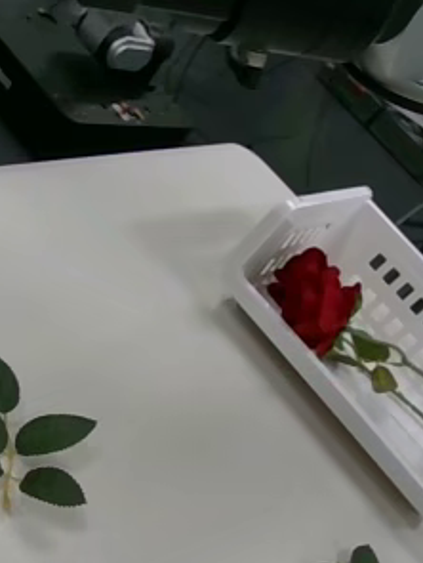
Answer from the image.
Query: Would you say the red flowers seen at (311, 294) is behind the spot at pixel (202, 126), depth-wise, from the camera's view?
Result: Nope
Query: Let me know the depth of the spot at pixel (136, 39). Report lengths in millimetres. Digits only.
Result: 2614
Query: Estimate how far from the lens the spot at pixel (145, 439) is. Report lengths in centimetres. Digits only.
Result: 58.4
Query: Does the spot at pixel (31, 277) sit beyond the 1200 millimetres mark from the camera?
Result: Nope
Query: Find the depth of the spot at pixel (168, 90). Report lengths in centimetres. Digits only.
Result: 324.2
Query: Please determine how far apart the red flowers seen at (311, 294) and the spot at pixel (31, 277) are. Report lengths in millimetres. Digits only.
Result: 309
